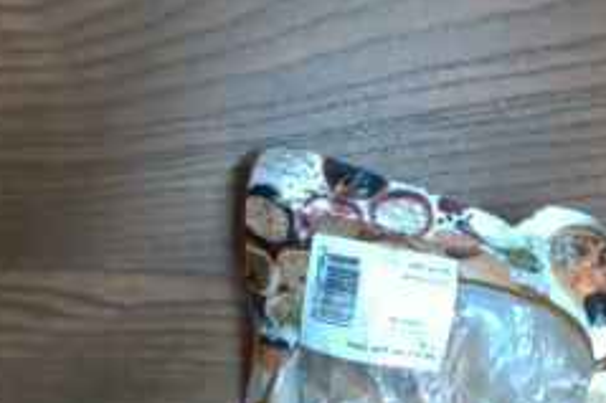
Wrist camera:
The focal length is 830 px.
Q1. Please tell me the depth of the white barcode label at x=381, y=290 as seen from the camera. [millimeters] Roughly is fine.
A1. roughly 270 mm

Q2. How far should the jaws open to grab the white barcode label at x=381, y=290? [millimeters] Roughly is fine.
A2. roughly 48 mm

